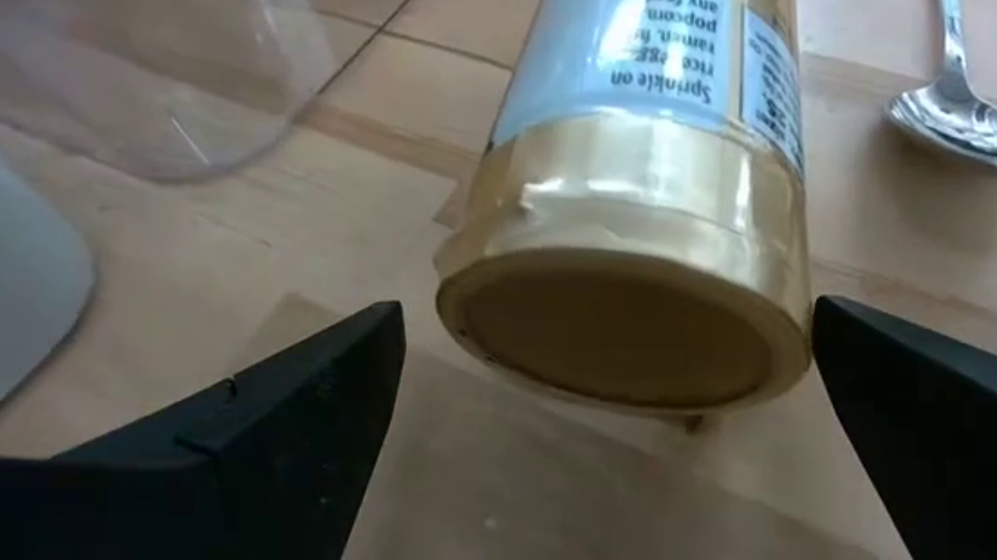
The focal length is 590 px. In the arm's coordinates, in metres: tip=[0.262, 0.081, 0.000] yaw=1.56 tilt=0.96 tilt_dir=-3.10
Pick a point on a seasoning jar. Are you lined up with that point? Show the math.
Seasoning jar: at (643, 145)
Going straight down, the gripper lands at: (624, 335)
Offset right in the picture ~ 0.003 m
Offset up in the picture ~ 0.011 m
Picture right, in the arm's axes = (cos(yaw), sin(yaw)) = (cos(1.56), sin(1.56)) = (0.011, 1.000)
Picture up, in the arm's axes = (-sin(yaw), cos(yaw)) = (-1.000, 0.011)
Move = offset right * picture right + offset up * picture up = 0.003 * (0.011, 1.000) + 0.011 * (-1.000, 0.011) = (-0.011, 0.003) m
Goal = tip + move = (0.262, 0.081) + (-0.011, 0.003) = (0.251, 0.084) m
Length of the move = sqrt((-0.011)**2 + 0.003**2) = 0.011 m
Lined up (within 0.02 m)? 0.011 < 0.02, so yes
